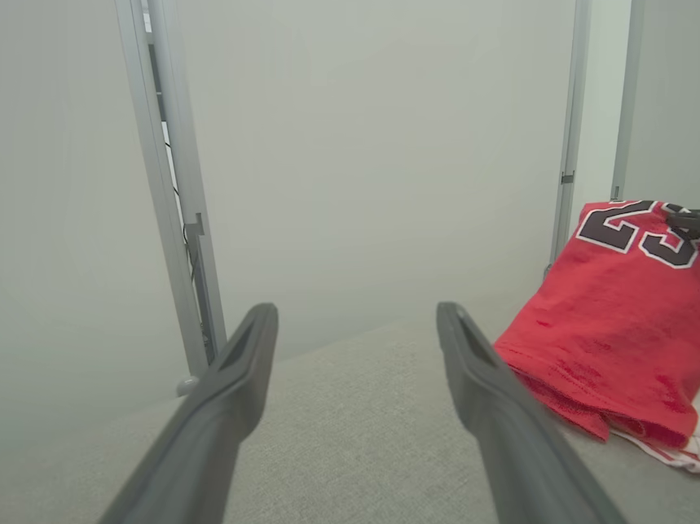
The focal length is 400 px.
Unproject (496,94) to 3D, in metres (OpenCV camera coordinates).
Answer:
(0.340, -0.387, 0.915)

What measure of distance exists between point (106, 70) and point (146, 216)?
195mm

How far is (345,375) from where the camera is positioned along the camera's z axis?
0.399 meters

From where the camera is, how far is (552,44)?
3.240 ft

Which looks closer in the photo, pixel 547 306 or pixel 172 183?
pixel 547 306

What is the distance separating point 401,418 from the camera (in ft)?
1.052

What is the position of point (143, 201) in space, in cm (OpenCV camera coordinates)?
(-29.0, -8.5, 57.4)

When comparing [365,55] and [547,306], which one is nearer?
[547,306]

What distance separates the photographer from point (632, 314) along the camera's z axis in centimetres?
29.9

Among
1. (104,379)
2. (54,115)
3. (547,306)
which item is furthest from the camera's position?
(104,379)

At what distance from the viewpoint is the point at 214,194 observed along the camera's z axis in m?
0.628

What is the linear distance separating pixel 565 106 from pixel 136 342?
115.3 centimetres

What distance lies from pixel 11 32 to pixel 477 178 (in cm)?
84.9

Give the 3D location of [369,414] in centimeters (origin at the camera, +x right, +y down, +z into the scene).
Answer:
(1.6, 12.5, 32.8)

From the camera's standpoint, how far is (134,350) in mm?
604

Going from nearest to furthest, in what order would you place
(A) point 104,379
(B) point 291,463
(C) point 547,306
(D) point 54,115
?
1. (B) point 291,463
2. (C) point 547,306
3. (D) point 54,115
4. (A) point 104,379

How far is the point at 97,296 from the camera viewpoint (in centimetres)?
56.4

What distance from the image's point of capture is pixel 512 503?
6.1cm

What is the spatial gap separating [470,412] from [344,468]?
0.731 feet

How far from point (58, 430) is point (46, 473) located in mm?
341

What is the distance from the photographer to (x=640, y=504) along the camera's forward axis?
229 millimetres

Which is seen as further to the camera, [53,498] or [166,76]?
[166,76]

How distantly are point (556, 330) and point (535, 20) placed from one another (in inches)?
36.68
